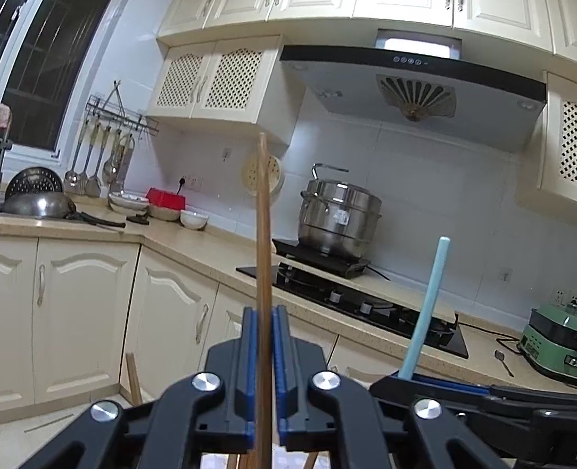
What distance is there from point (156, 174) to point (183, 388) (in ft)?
6.364

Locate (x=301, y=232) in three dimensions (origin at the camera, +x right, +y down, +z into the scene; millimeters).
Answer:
(45, -7, 1140)

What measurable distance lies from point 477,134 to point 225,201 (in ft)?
4.161

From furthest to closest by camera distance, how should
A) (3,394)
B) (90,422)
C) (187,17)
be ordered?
(187,17) → (3,394) → (90,422)

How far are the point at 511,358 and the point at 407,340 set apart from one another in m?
0.417

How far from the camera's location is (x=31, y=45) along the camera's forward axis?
3.172 feet

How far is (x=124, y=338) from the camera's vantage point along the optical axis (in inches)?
47.70

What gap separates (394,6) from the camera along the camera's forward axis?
3.028 feet

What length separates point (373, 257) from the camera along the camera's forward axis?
1.373m

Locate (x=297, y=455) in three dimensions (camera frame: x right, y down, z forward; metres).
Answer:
(0.018, 0.307, 0.381)

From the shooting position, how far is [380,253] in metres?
1.362

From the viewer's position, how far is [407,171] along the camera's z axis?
1.322m

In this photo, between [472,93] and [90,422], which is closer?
[90,422]

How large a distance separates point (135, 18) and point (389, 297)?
1767 millimetres

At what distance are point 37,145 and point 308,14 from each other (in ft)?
4.469

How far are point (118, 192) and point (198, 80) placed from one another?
0.731 metres

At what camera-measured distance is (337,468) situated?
59 mm

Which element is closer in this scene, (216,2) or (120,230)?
(120,230)

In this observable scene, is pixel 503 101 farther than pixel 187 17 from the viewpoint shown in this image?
No

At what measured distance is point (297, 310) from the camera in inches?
34.58

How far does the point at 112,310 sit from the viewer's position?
111.9cm

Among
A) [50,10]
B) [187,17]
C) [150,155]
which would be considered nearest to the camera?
[50,10]

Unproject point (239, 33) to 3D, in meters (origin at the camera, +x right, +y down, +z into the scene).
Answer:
(-0.208, -0.934, 1.303)
